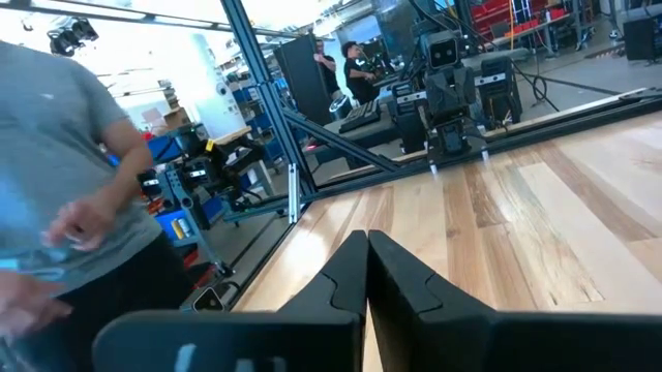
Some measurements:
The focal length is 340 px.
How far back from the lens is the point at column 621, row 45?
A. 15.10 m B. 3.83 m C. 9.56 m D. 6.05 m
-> B.
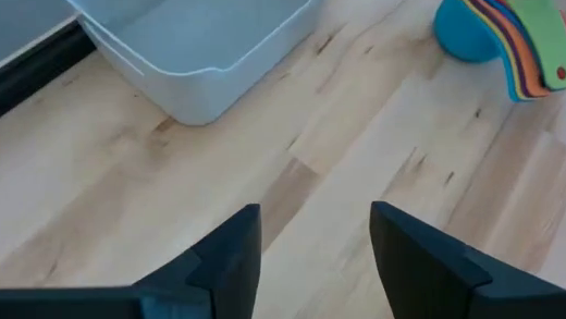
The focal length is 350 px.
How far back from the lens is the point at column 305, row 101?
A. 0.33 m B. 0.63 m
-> A.
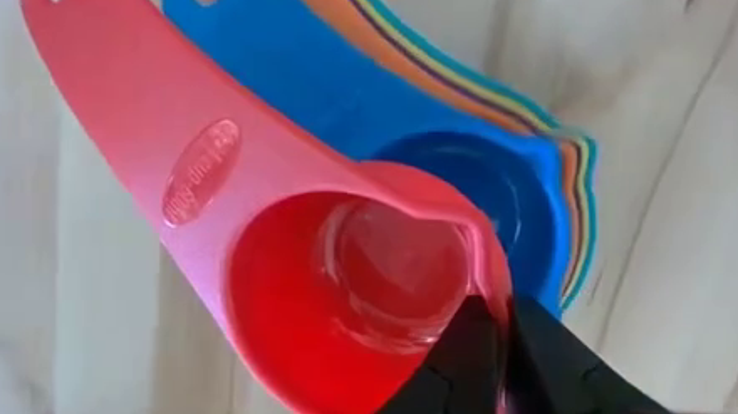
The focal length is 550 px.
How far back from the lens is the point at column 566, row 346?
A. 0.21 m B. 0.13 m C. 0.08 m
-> C.
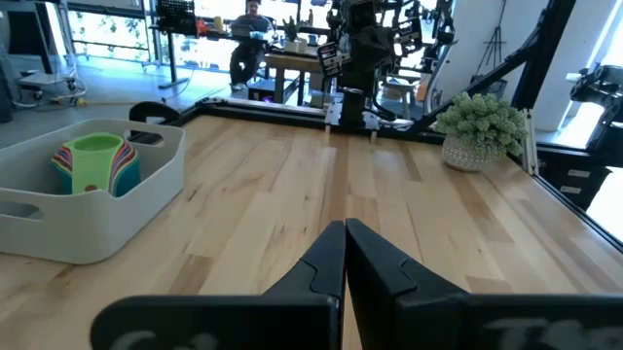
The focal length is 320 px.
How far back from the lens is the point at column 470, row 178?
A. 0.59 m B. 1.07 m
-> A.
